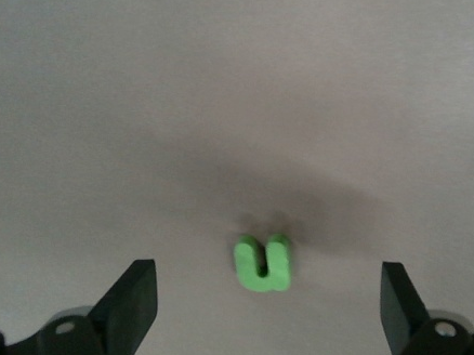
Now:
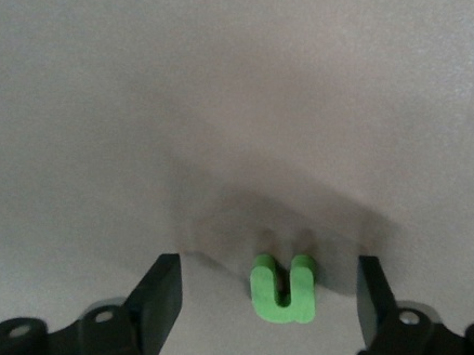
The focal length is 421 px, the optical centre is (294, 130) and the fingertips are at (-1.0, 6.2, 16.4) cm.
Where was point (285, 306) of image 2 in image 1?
[264, 276]
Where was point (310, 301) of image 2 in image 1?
[285, 272]
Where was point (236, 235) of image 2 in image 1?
[219, 216]
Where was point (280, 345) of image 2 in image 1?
[260, 309]
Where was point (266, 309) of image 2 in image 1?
[248, 279]
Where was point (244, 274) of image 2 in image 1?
[228, 249]
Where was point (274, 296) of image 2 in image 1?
[255, 268]
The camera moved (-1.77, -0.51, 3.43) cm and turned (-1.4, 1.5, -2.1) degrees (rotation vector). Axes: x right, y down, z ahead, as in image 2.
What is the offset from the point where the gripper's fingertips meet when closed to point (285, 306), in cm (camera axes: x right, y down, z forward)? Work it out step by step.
Same point in image 1: (264, 276)
Lens distortion: small
With the camera's turn undone = (264, 276) rotated by (1.4, -1.5, 2.1) degrees = (248, 264)
Disparity in y = 264 - 306 = -42 px
Pixels from centre = 264 - 130 = 134 px
Depth = (focal length · move down - pixels from centre · move ahead) / disparity = (421 · (-0.51) - 134 · 3.43) / (-42) = (-214.71 - 459.62) / (-42) = -674.33 / (-42) = 16.1 cm
Right of the camera = (x - centre x) · depth / focal length = (285 - 294) · 16.1 / 421 = -0.3 cm
Down from the camera = (y - centre y) · depth / focal length = (306 - 130) · 16.1 / 421 = 6.7 cm
Offset = (right, down, depth) - fingertips = (-0.3, 6.7, 16.1) - (-1.0, 6.2, 16.4) = (0.7, 0.5, -0.3) cm
Between the fingers? yes
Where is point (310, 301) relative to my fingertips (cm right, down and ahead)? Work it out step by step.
Same point in image 1: (285, 272)
Lens distortion: small
With the camera's turn undone = (285, 272) rotated by (1.4, -1.5, 2.1) degrees = (269, 260)
Disparity in x = 269 - 310 = -41 px
Pixels from centre = 269 - 294 = -25 px
Depth = (focal length · move right - pixels from centre · move ahead) / disparity = (421 · (-1.77) - (-25) · 3.43) / (-41) = (-745.17 - (-85.75)) / (-41) = -659.42 / (-41) = 16.1 cm
Right of the camera = (x - centre x) · depth / focal length = (310 - 294) · 16.1 / 421 = 0.6 cm
Down from the camera = (y - centre y) · depth / focal length = (301 - 130) · 16.1 / 421 = 6.5 cm
Offset = (right, down, depth) - fingertips = (0.6, 6.5, 16.1) - (-1.0, 6.2, 16.4) = (1.6, 0.3, -0.3) cm
Between the fingers? yes
